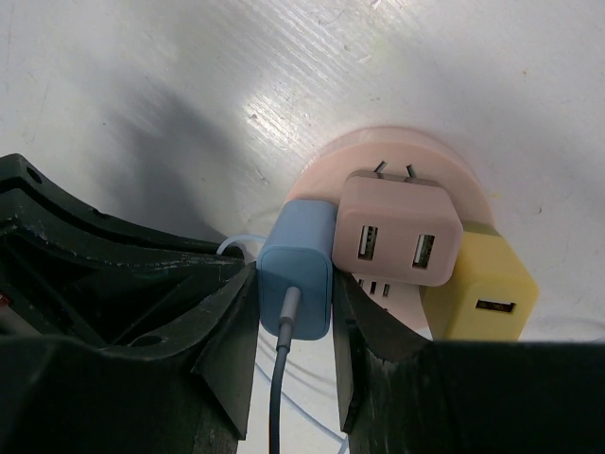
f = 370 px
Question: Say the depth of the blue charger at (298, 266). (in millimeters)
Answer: 131 mm from the camera.

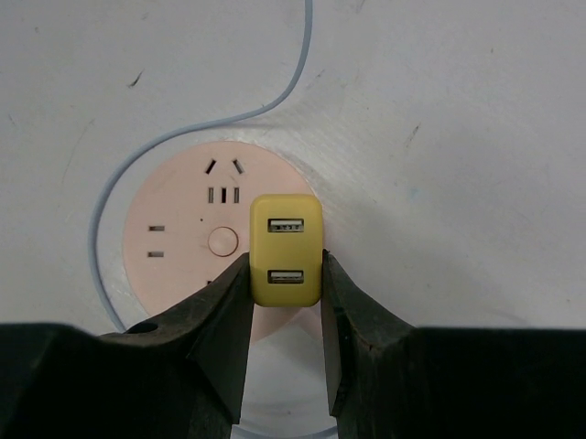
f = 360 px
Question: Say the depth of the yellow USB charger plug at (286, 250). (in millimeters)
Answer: 129 mm from the camera.

